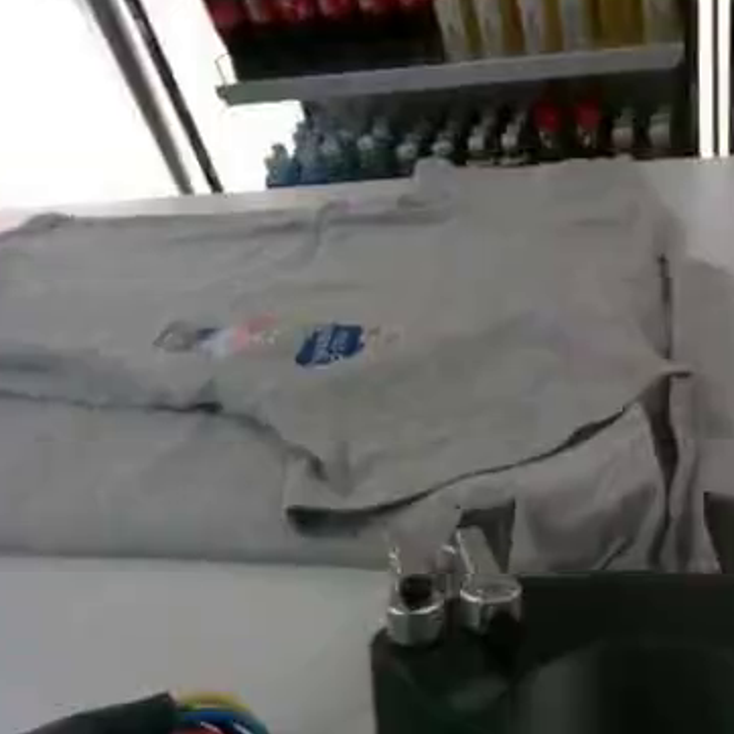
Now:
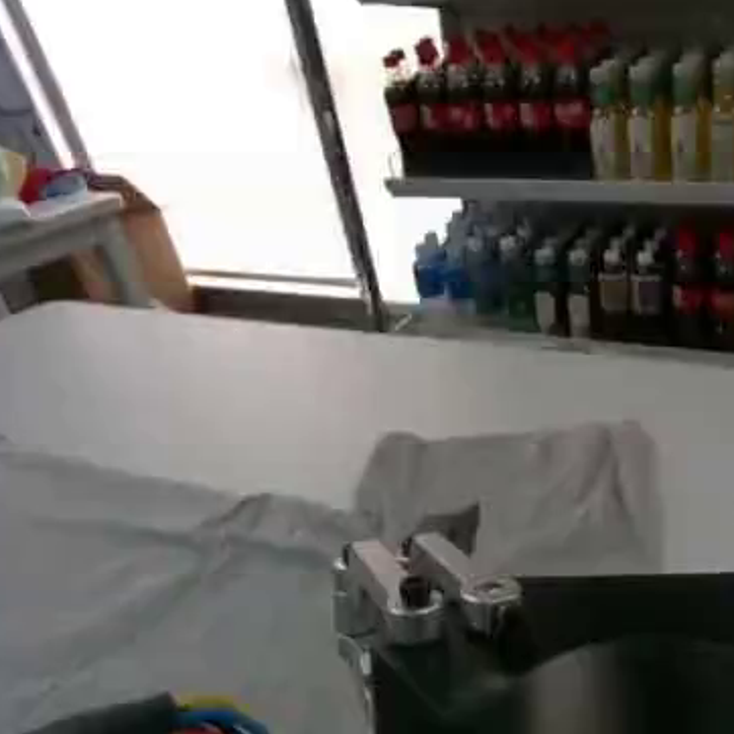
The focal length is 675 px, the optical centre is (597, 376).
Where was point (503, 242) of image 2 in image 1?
[361, 142]
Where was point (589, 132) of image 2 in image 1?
[434, 11]
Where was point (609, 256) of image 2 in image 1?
[473, 142]
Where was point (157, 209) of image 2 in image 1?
out of view
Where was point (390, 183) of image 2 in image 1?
[222, 90]
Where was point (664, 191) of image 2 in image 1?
[519, 67]
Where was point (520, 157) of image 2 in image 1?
[363, 46]
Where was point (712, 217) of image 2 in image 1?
[568, 95]
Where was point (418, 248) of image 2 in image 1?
[268, 161]
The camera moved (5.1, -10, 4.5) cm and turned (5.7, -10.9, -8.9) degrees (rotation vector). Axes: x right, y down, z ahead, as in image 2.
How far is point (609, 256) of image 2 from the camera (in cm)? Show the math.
In image 1: (473, 142)
Lens distortion: small
With the camera's turn undone = (473, 142) rotated by (-5.7, 10.9, 8.9) degrees = (635, 211)
Shift in y = 211 − 256 = -45 px
Pixels from centre = 211 − 376 = -165 px
Depth = (focal length × move down − pixels from centre × move ahead) ÷ shift = (675 × (-10) − (-165) × 4.5) ÷ (-45) = (-6750 − (-742.5)) ÷ (-45) = -6007.5 ÷ (-45) = 133.5 cm
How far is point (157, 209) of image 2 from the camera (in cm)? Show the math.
In image 1: out of view, so can't triangulate
Estimated depth ≈ 241.3 cm
